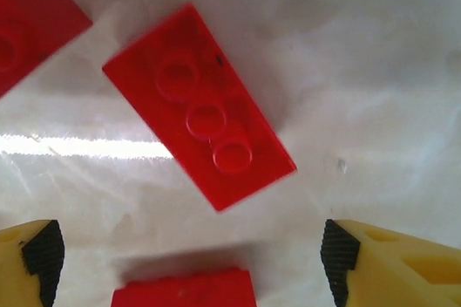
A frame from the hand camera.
approach-axis distance from the gripper tips to the long red brick near [200, 117] = 0.024 metres
finger alignment to the long red brick near [200, 117] = right by 0.002 metres and up by 0.025 metres
